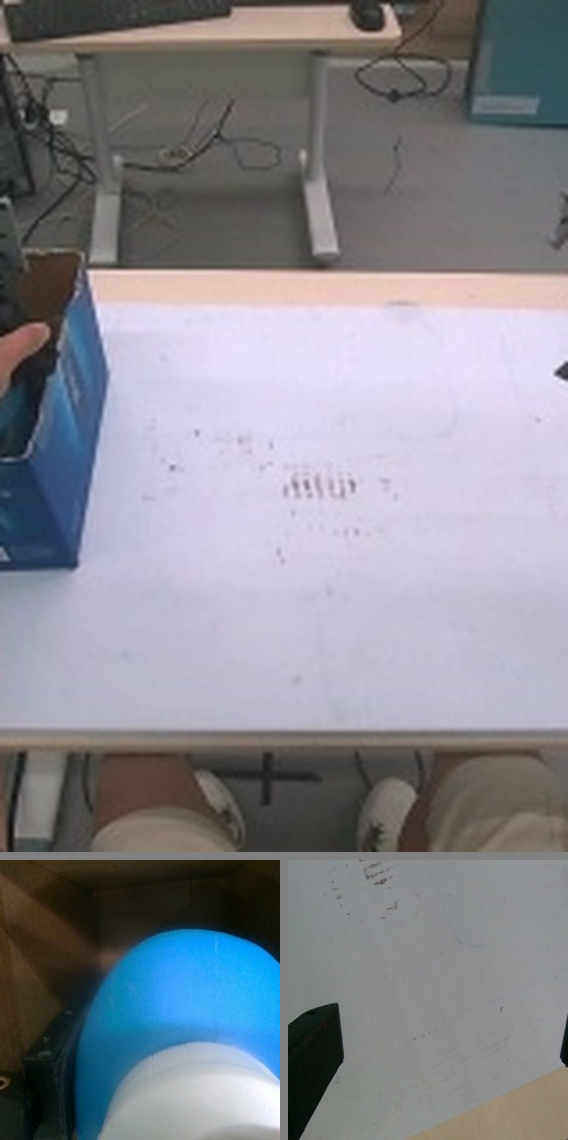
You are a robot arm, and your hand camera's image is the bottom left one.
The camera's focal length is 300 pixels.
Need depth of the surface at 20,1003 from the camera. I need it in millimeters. Close to 78 millimeters.
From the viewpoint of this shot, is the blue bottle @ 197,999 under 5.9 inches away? yes
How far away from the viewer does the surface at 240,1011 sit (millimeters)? Roughly 73 millimeters from the viewpoint.
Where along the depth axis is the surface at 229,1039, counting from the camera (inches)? I'd estimate 2.8 inches.
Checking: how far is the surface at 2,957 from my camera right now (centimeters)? 8.6 centimeters, roughly.
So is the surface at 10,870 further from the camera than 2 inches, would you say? yes
